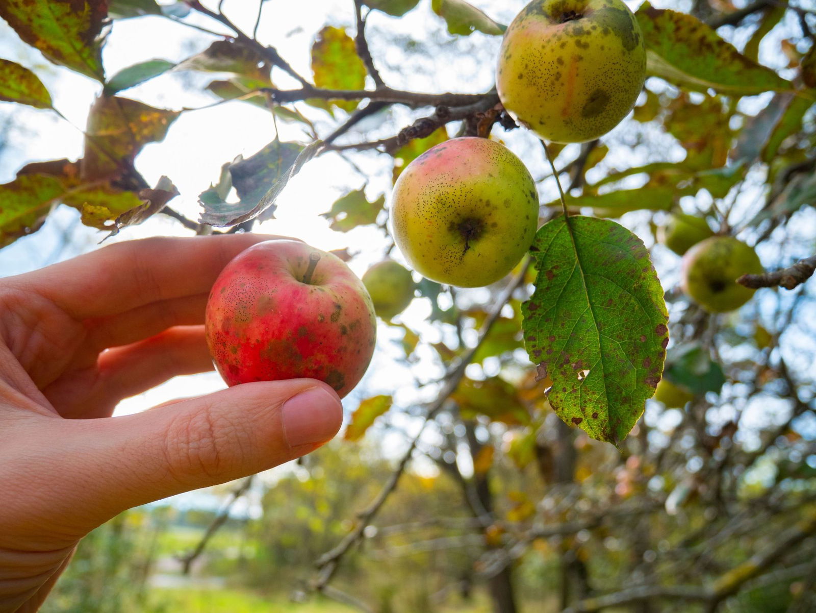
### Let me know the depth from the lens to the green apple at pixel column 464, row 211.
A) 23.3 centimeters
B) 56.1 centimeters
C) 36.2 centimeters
A)

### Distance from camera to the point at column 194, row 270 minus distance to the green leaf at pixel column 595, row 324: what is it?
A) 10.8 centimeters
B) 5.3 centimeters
A)

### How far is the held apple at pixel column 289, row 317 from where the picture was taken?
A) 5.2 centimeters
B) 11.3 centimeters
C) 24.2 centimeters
C)

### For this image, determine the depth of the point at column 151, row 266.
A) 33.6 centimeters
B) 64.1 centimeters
A)

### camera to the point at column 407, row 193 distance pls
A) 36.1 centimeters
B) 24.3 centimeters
B)

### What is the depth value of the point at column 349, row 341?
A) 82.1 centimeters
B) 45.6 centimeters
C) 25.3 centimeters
C)

